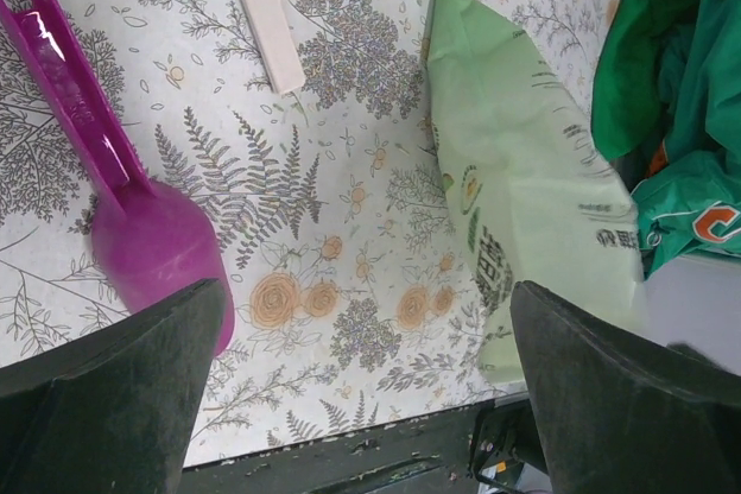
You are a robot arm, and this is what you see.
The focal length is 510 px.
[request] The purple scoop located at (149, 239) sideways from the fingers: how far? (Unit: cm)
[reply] 10.8 cm to the left
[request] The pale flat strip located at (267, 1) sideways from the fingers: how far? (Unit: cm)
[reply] 6.0 cm to the left
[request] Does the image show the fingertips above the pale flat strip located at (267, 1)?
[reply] no
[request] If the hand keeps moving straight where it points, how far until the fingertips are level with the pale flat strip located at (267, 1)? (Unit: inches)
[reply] 8.0 in
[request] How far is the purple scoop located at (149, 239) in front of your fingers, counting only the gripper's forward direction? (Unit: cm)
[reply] 7.0 cm
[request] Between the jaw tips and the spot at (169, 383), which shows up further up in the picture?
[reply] the jaw tips
